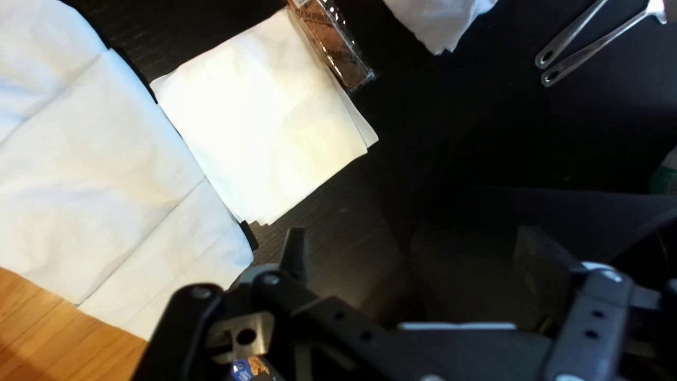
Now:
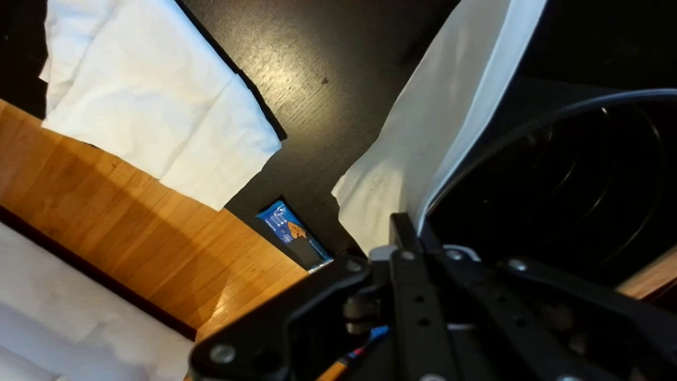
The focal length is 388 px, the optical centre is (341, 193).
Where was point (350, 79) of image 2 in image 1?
[338, 184]
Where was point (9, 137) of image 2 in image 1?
out of view
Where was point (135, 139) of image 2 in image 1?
[53, 250]
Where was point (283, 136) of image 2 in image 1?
[255, 246]
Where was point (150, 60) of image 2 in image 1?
[101, 150]
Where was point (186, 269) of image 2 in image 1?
out of view
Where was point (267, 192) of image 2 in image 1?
hidden
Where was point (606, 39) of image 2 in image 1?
[563, 160]
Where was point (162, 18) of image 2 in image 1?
[130, 104]
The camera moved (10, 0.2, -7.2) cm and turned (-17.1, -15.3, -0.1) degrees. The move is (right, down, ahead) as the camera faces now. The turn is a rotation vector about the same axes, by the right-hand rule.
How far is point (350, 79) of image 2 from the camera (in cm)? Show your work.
Same point in image 1: (338, 184)
Lens distortion: small
Corrected for the turn = (338, 184) rotated by (17.1, 15.3, 0.1) degrees = (448, 61)
Parallax in x = 448 - 350 = 98 px
Pixels from centre = 448 - 341 = 107 px
Depth = (focal length * move right - pixels from centre * move ahead) / parallax = (388 * 10 - 107 * (-7.2)) / 98 = (3880 - (-770.4)) / 98 = 4650.4 / 98 = 47.5 cm
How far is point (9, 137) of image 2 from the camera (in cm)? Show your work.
Same point in image 1: out of view, so can't triangulate
Depth by eye ≈ 137.4 cm
